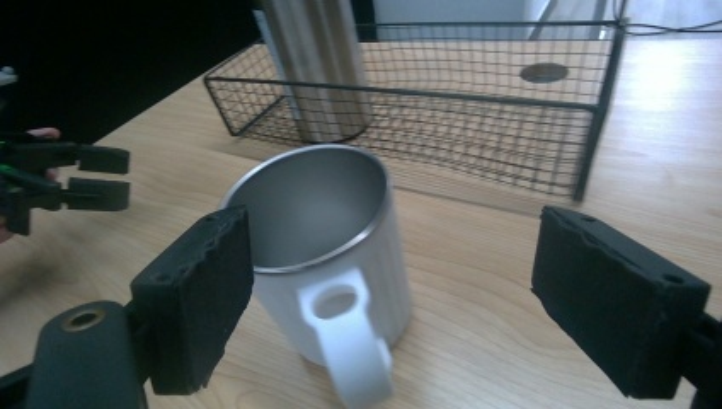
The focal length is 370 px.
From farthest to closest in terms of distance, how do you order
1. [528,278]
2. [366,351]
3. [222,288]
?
[528,278], [366,351], [222,288]

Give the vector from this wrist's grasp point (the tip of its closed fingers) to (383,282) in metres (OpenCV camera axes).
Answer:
(0.002, 0.030, 0.061)

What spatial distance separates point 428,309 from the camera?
23.0 cm

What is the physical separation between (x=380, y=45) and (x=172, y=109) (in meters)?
0.338

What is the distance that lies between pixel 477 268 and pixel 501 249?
2.2cm

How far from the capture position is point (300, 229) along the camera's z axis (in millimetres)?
228

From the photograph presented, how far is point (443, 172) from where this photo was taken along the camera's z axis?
320 mm

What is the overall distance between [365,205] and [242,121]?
0.325 metres

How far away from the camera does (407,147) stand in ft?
1.174

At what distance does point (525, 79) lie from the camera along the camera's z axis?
0.408 m

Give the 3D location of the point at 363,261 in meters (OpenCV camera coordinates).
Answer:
(0.001, 0.024, 0.154)

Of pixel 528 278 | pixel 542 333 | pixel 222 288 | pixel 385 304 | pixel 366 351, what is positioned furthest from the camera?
pixel 528 278

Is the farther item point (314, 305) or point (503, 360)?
point (503, 360)

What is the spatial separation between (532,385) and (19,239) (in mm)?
500

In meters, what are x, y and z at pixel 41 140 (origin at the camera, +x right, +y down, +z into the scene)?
(-0.283, -0.056, 0.326)

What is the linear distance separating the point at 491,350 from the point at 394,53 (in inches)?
17.78

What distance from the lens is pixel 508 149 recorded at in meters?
0.324

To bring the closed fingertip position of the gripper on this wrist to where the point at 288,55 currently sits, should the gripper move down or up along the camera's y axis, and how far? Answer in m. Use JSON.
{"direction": "up", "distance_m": 0.141}

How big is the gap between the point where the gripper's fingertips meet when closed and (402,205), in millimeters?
193

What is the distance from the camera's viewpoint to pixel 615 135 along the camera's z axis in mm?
308

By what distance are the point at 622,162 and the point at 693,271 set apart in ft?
0.337

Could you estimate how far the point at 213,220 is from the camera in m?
0.083

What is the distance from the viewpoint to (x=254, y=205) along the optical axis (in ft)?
0.672

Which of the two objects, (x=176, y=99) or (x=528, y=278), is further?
(x=176, y=99)

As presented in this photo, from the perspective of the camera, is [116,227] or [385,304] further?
[116,227]

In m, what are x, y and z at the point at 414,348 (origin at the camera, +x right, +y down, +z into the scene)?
(0.032, 0.084, 0.214)

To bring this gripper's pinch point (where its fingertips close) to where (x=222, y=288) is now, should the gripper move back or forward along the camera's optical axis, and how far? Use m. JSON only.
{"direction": "back", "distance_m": 0.038}
